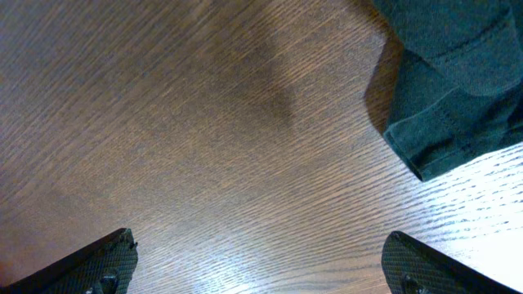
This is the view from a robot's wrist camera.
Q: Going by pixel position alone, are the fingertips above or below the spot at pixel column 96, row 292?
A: Above.
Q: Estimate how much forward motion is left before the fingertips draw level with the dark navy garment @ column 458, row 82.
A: 0.029m.
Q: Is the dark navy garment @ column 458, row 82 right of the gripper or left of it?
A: Right.
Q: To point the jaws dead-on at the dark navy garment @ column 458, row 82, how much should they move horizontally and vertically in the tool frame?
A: Right by 0.075m, then up by 0.052m.
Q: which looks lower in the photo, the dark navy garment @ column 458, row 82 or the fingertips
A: The fingertips.
